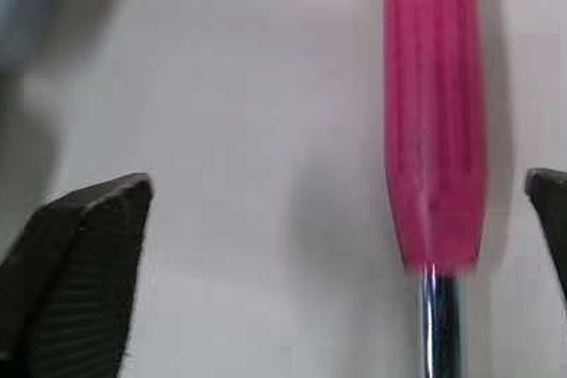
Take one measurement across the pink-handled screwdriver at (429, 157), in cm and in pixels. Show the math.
Actual size ≈ 2.2 cm
Endpoints: (385, 159), (484, 155)
Size in pixels = √((484 - 385)² + (159 - 155)²) = 99 px
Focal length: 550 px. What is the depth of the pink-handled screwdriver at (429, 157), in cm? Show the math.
Depth = focal length × actual size / size in pixels = 550 × 2.2 / 99 = 12.2 cm
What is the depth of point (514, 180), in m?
0.121
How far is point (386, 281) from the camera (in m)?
0.123
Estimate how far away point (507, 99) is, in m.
0.124
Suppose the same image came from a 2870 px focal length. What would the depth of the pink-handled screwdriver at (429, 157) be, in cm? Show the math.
Depth = focal length × actual size / size in pixels = 2870 × 2.2 / 99 = 63.8 cm
